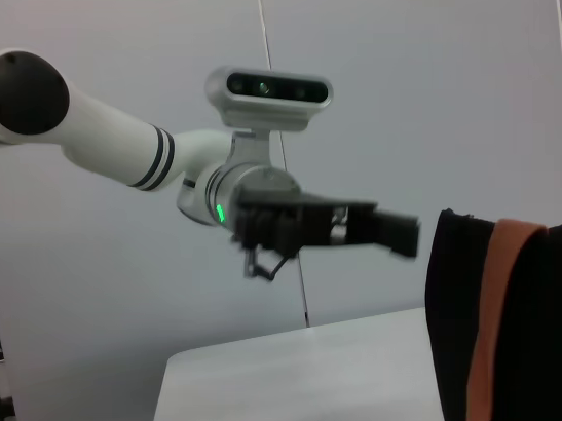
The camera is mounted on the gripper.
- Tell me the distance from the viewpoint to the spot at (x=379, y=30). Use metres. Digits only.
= 0.852
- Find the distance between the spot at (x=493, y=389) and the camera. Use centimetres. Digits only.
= 28.2
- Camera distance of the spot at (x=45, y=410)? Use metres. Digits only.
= 0.844
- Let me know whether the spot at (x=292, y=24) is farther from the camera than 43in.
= No.
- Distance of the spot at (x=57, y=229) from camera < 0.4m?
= No.
